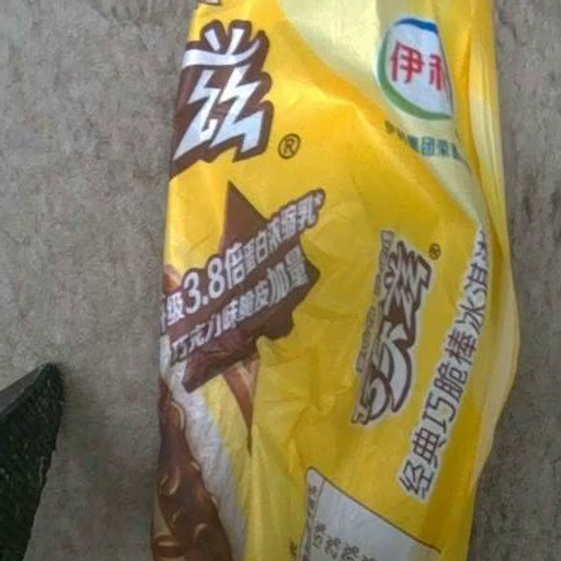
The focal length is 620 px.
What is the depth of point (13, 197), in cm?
13.0
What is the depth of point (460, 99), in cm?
11.7
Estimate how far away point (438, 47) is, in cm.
11.5
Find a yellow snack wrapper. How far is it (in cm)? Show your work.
Location: (331, 390)
Edges: (160, 336), (517, 355)
Size in the image = √((517 − 160)² + (355 − 336)²) = 358 px
True size ≈ 6.8 cm
Distance = focal length × true size / size in the image = 620 × 6.8 / 358 = 11.8 cm
